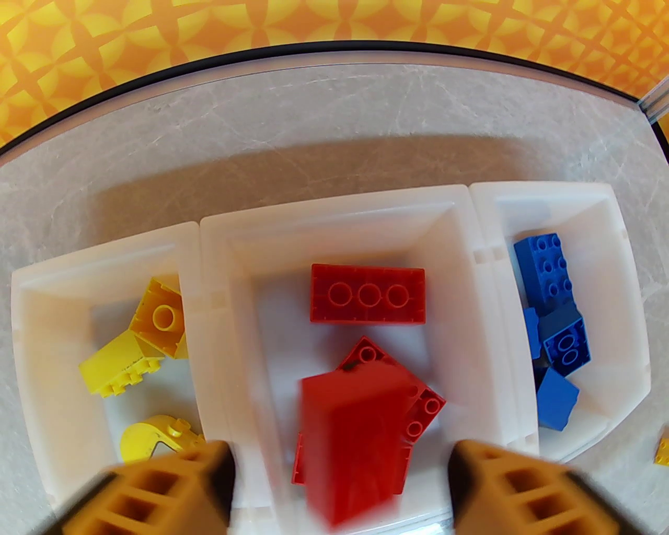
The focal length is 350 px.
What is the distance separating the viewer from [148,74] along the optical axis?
0.247 meters

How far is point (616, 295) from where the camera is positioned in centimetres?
16.6

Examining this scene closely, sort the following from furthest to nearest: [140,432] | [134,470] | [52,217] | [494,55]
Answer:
[494,55], [52,217], [140,432], [134,470]

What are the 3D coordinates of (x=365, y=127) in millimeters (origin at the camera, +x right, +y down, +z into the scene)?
(24, -113, 242)

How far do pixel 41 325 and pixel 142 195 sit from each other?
12.1 cm

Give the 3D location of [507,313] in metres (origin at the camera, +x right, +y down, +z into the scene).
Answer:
(0.077, 0.015, 0.140)

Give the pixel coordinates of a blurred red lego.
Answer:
(355,444)

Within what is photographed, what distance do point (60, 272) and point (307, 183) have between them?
0.164m

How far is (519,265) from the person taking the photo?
8.94 inches

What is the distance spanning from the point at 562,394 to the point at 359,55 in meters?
0.321

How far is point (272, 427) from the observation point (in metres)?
0.168

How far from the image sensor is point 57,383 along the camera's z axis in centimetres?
14.1

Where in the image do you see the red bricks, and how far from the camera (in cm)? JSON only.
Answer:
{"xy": [366, 295], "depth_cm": 19.1}

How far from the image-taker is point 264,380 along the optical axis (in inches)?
7.01

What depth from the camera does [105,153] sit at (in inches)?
8.78

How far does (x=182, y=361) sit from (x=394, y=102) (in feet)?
0.800

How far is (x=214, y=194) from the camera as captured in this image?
22.3 centimetres

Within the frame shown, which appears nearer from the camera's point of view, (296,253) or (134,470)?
(134,470)

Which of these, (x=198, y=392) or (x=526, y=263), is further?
(x=526, y=263)
